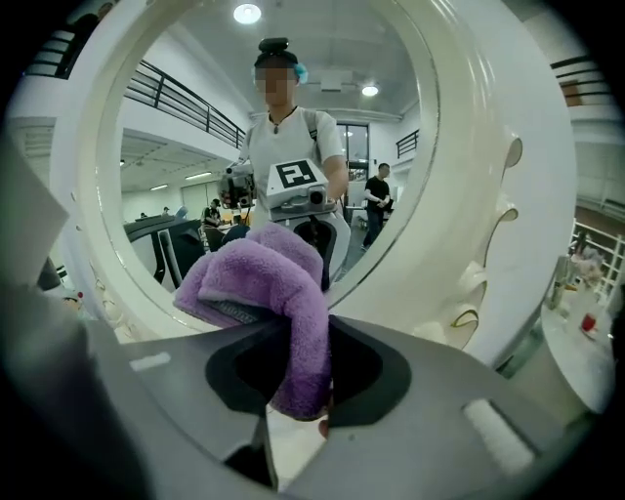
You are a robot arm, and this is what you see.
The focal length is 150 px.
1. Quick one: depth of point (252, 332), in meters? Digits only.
0.068
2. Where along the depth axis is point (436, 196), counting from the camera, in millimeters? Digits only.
88
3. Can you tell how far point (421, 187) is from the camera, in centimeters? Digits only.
9.7
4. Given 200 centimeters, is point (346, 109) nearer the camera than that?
No.
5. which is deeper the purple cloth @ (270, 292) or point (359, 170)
point (359, 170)
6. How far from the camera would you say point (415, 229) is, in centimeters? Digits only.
9.9
